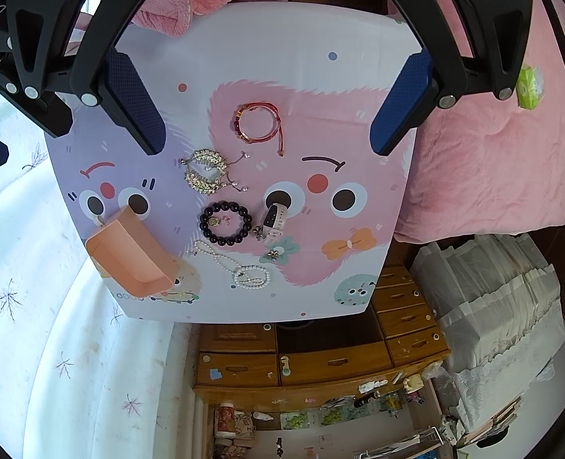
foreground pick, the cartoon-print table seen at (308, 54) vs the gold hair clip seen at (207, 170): cartoon-print table
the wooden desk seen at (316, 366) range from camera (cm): 88
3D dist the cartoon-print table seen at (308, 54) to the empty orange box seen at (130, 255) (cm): 49
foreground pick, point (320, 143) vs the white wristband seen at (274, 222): point (320, 143)
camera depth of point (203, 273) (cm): 48
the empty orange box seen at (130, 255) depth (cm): 43
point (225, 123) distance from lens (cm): 31
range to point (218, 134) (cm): 32
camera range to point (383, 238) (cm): 47
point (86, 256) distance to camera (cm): 42
